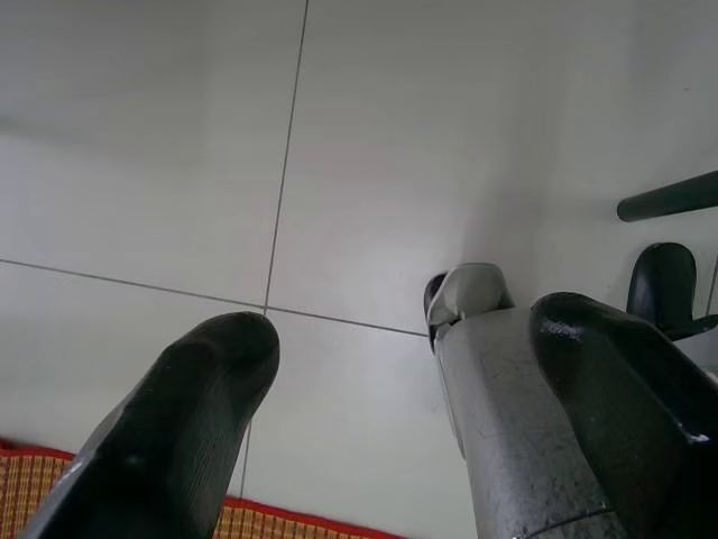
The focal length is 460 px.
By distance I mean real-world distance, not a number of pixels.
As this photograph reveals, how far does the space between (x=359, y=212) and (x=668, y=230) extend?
15.35 inches

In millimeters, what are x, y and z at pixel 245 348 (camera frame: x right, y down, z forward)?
(-23, 15, 89)

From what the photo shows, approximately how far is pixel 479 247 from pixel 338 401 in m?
0.287

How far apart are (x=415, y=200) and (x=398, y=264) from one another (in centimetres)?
8.7

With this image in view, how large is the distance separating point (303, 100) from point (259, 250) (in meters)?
0.208

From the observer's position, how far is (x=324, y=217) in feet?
2.013

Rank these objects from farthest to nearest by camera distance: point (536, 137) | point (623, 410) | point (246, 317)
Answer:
1. point (536, 137)
2. point (246, 317)
3. point (623, 410)

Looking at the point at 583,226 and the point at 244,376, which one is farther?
the point at 583,226

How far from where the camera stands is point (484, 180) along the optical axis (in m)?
0.584

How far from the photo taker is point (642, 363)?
0.224ft

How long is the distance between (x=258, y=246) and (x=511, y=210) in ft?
1.111

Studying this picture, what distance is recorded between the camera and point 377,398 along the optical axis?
63.6cm

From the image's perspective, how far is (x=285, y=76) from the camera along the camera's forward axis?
1.950 ft

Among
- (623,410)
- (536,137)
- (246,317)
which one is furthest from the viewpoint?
(536,137)

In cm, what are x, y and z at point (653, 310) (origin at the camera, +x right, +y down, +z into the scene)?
(35.2, 5.0, 55.6)

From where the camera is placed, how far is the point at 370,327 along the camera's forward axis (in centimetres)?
62.8

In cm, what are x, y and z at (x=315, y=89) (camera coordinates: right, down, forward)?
(-6.3, -23.3, 59.2)

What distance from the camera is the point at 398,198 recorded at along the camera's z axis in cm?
60.2

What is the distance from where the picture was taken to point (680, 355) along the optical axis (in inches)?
2.78

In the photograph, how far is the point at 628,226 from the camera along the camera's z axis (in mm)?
575

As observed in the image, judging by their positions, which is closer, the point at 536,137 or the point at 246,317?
the point at 246,317

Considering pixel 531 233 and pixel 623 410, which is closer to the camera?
pixel 623 410

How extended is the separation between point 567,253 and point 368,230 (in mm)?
257
